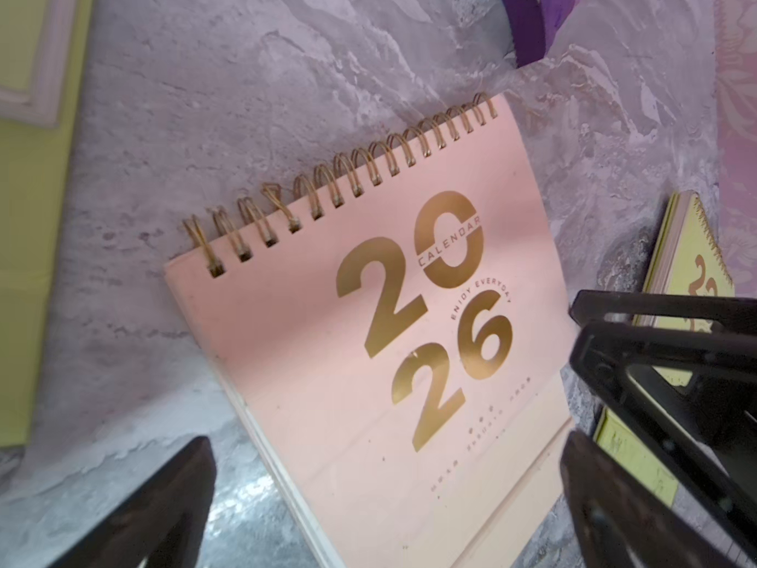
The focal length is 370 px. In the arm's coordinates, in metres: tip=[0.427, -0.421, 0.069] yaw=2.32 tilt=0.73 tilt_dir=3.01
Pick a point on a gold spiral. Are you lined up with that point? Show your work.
Gold spiral: at (345, 164)
Going straight down, the gripper lands at: (330, 398)
Offset right in the image ≈ 0.009 m
Offset up in the image ≈ 0.075 m
Image right, in the arm's axes = (cos(yaw), sin(yaw)) = (cos(2.32), sin(2.32)) = (-0.681, 0.732)
Image up, in the arm's axes = (-sin(yaw), cos(yaw)) = (-0.732, -0.681)
Move = offset right × image right + offset up × image up = 0.009 × (-0.681, 0.732) + 0.075 × (-0.732, -0.681) = (-0.061, -0.044) m
New position = tip + move = (0.427, -0.421) + (-0.061, -0.044) = (0.366, -0.465) m
Length of the move = √((-0.061)² + (-0.044)²) = 0.075 m
Lined up (within 0.02 m)? 0.075 ≥ 0.02, so no
